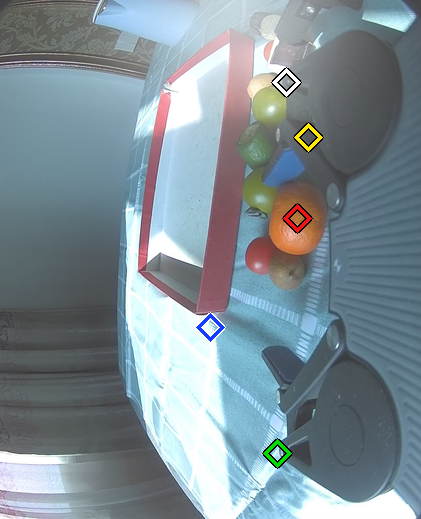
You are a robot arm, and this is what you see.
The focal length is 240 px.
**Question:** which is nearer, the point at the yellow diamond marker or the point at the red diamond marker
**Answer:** the point at the yellow diamond marker

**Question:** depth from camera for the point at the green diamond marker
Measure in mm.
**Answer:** approx. 155 mm

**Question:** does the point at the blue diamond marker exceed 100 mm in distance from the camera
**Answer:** yep

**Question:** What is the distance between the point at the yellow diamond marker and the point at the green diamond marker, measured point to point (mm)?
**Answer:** approx. 225 mm

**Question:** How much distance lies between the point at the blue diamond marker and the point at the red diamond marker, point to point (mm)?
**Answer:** approx. 162 mm

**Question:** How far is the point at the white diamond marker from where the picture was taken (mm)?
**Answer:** approx. 78 mm

